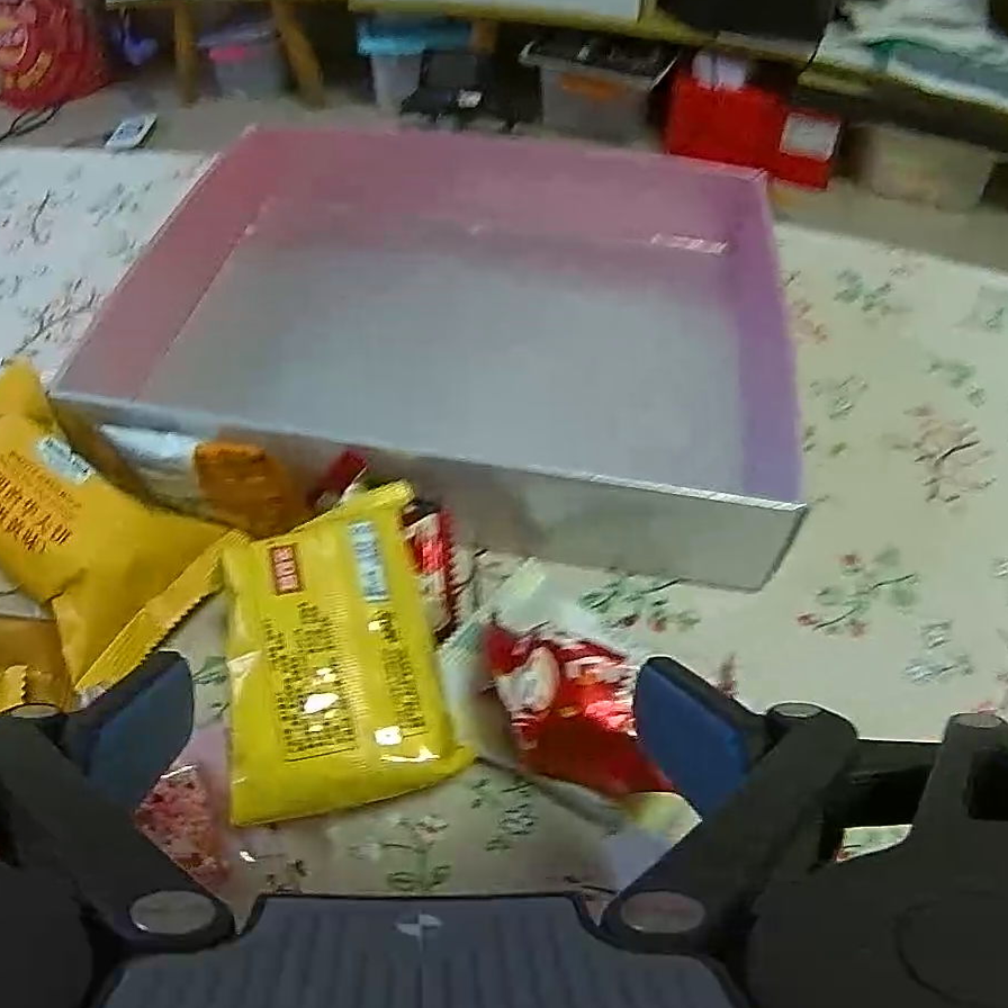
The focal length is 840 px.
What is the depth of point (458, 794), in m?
0.219
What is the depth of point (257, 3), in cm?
105.0
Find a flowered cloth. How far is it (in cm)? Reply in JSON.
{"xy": [1004, 543], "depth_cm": 26.2}
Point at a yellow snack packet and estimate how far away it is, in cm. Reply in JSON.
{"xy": [341, 716], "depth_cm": 19.0}
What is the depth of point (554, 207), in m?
0.379
